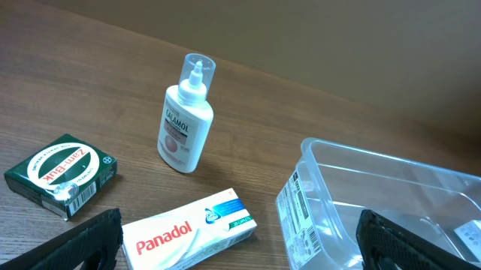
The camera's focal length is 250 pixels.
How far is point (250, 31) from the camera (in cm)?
56.2
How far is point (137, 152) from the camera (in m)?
0.301
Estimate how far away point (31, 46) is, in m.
0.382
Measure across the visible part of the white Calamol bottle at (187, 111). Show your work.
Real size ≈ 5.6 cm
Edge pixels: (163, 107), (213, 117)
Size in the image = sqrt((213 - 163)^2 + (117 - 107)^2) = 51 px
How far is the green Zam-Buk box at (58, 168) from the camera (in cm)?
23.6
